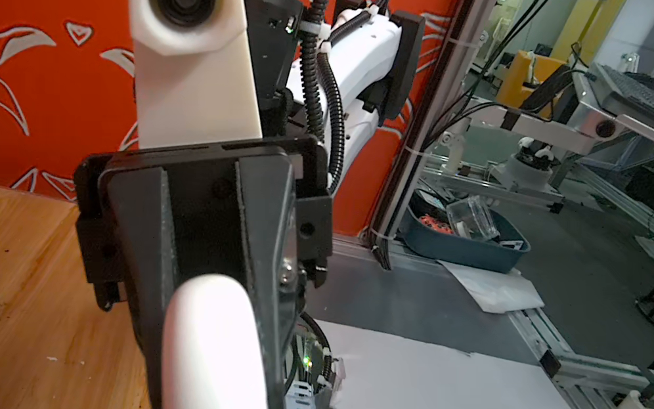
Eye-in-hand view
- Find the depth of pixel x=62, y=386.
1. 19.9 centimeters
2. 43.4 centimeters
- 2.
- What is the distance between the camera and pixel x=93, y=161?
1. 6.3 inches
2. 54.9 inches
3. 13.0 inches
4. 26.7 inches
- 1.
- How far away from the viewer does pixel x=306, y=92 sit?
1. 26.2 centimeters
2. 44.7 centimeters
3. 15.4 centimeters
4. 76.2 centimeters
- 1.
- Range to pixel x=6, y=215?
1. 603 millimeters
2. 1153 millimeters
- 1.
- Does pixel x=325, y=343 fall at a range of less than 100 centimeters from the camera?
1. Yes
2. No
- 1.
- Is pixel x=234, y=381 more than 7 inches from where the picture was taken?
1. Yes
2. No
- 2.
